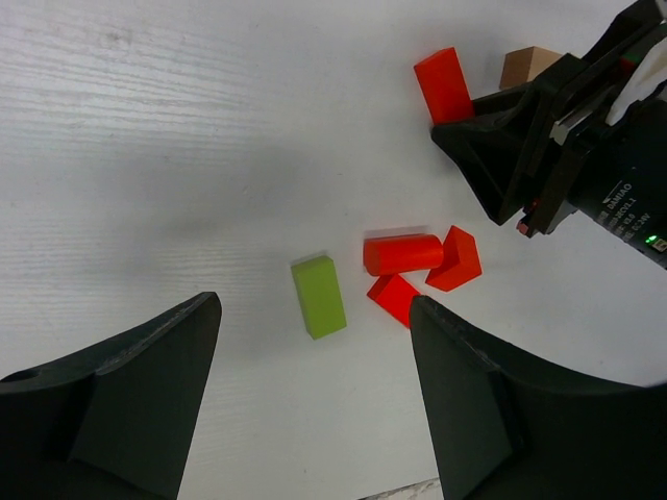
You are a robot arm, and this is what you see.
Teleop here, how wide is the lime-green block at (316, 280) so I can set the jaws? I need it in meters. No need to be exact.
0.03
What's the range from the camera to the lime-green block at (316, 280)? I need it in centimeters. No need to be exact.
26
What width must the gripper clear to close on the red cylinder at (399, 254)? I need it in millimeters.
23
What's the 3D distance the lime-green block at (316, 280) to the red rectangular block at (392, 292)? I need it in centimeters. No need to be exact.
6
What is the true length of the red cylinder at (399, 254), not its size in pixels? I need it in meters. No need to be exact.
0.05
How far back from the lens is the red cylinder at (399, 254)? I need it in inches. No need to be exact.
10
